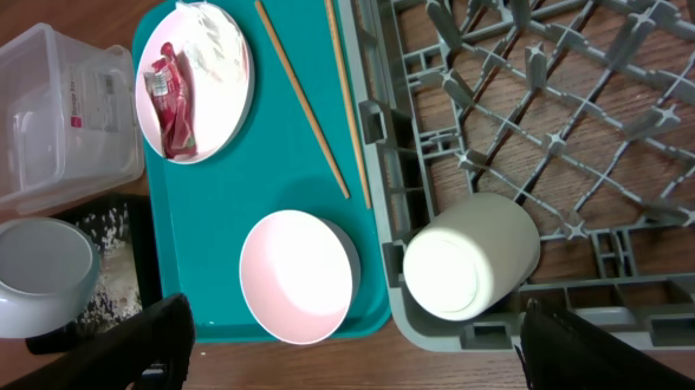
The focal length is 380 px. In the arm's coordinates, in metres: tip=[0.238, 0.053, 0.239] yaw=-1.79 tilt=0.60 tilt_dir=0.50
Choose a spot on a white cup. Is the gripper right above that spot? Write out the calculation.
White cup: pixel (473, 253)
Going straight down, the gripper lands at: (454, 240)
Offset right in the image ≈ 0.011 m
Offset up in the image ≈ -0.007 m
Image right, in the arm's axes = (cos(yaw), sin(yaw)) = (cos(-1.79), sin(-1.79)) = (-0.217, -0.976)
Image up, in the arm's axes = (-sin(yaw), cos(yaw)) = (0.976, -0.217)
Move = offset right × image right + offset up × image up = 0.011 × (-0.217, -0.976) + (-0.007) × (0.976, -0.217) = (-0.009, -0.009) m
Target = tip + move = (0.238, 0.053) + (-0.009, -0.009) = (0.229, 0.044) m
Distance to move = √((-0.009)² + (-0.009)²) = 0.013 m
Lined up (within 0.02 m)? 0.013 < 0.02, so yes
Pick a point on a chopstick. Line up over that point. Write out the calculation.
Chopstick: pixel (258, 4)
Going straight down, the gripper lands at: (454, 240)
Offset right in the image ≈ -0.234 m
Offset up in the image ≈ 0.226 m
Image right, in the arm's axes = (cos(yaw), sin(yaw)) = (cos(-1.79), sin(-1.79)) = (-0.217, -0.976)
Image up, in the arm's axes = (-sin(yaw), cos(yaw)) = (0.976, -0.217)
Move = offset right × image right + offset up × image up = -0.234 × (-0.217, -0.976) + 0.226 × (0.976, -0.217) = (0.271, 0.179) m
Target = tip + move = (0.238, 0.053) + (0.271, 0.179) = (0.509, 0.232) m
Distance to move = √(0.271² + 0.179²) = 0.325 m
Lined up before moving (within 0.02 m)? 0.325 ≥ 0.02, so no
